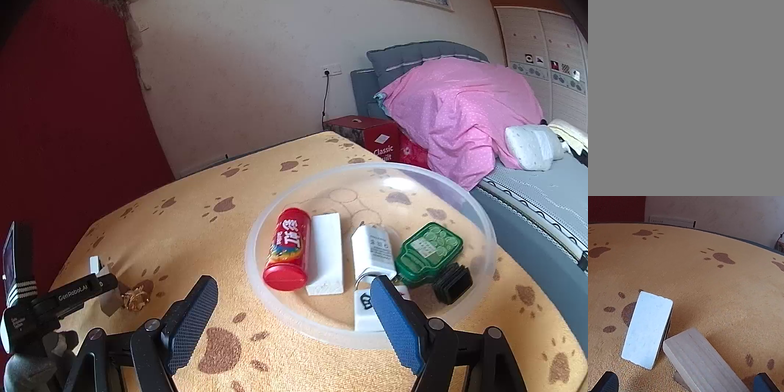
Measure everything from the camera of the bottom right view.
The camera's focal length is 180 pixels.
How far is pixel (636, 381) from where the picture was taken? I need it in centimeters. 12.1 centimeters
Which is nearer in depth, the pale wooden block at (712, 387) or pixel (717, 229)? the pale wooden block at (712, 387)
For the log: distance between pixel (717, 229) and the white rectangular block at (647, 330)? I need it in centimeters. 152.0 centimeters
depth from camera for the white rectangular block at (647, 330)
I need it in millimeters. 134 millimeters
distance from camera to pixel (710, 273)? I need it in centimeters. 25.7 centimeters
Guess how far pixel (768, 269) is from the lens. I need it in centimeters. 31.3 centimeters
